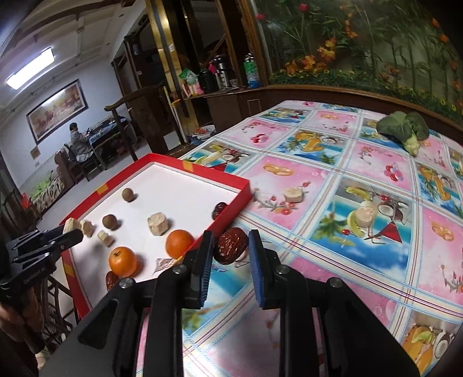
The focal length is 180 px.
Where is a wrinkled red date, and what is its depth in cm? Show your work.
Position in the image: (231, 246)
Edges: (216, 260), (244, 232)
Size in pixels = √((244 - 216)² + (260 - 232)²) = 40 px
Actual size ≈ 2.7 cm
Distance = focal length · actual size / size in pixels = 180 · 2.7 / 40 = 12.2 cm
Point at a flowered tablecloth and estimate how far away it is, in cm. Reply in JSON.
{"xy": [362, 162], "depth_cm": 23.7}
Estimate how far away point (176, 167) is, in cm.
31.6
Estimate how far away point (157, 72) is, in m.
3.247
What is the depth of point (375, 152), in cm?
24.9
